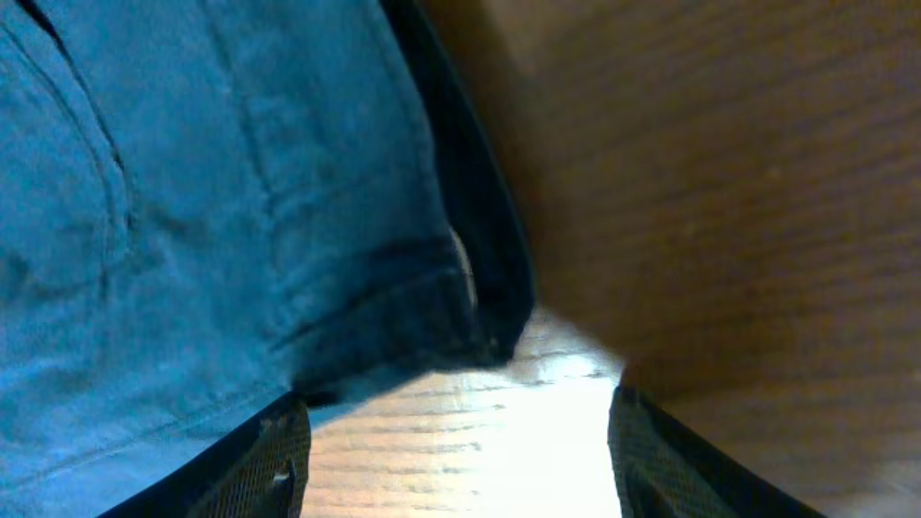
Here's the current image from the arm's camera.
* **forward reach from the gripper tips to the navy garment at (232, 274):** 4.0 cm
* **required vertical end effector shift to the navy garment, wrist frame:** up by 1.5 cm
* **the navy garment L-R distance from jaws:** left by 6.0 cm
